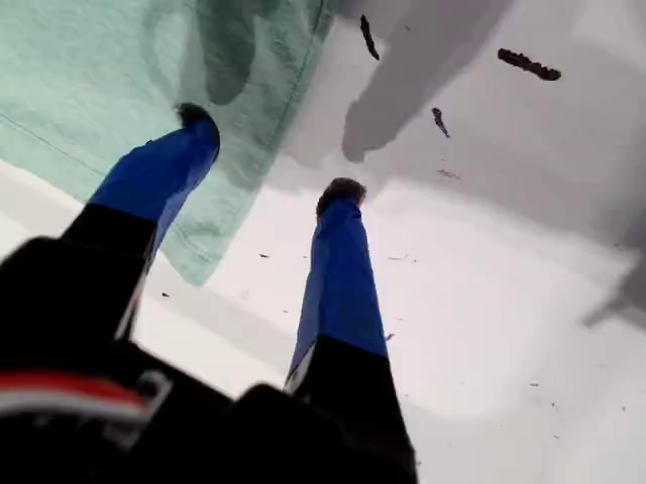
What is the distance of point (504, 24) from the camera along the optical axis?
126mm

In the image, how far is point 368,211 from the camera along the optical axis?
17.9 cm

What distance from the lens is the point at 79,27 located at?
0.167 m

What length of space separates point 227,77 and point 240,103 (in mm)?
10

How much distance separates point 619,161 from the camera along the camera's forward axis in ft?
0.445

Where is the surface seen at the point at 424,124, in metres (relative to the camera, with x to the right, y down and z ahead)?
(0.032, -0.036, 0.150)

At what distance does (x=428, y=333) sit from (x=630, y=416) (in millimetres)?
81

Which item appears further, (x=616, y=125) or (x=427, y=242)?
(x=427, y=242)

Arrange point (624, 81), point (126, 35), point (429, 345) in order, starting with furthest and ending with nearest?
point (429, 345)
point (126, 35)
point (624, 81)

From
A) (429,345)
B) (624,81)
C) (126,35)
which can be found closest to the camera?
(624,81)

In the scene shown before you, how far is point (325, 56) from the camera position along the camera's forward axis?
0.491 ft

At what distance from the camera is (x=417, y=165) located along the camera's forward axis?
16.0cm

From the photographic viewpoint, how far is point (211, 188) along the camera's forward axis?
0.655 ft

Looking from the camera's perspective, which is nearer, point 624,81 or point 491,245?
point 624,81

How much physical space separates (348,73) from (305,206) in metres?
0.056

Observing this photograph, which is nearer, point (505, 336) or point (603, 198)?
point (603, 198)

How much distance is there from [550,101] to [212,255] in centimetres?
15.3

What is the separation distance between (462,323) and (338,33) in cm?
11.7

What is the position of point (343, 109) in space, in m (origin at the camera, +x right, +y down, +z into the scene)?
(0.007, -0.042, 0.158)

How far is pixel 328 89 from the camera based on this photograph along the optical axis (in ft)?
0.511

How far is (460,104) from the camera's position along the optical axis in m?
0.143

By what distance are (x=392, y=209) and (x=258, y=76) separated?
0.207ft

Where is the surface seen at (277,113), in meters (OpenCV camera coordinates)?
(-0.014, -0.043, 0.166)
